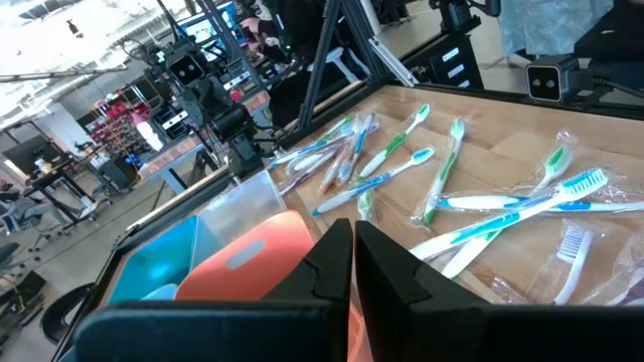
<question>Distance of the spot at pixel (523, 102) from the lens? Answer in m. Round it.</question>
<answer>About 0.43m.</answer>
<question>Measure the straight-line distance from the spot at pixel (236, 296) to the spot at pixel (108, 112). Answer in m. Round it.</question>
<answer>About 4.70m.</answer>
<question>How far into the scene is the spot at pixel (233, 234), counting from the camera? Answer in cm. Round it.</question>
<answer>About 54cm.</answer>
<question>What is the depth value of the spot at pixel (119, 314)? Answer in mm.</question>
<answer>About 35mm.</answer>
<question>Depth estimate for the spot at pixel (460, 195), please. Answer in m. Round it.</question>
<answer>About 0.32m.</answer>
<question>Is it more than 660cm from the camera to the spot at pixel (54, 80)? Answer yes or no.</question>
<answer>No.</answer>
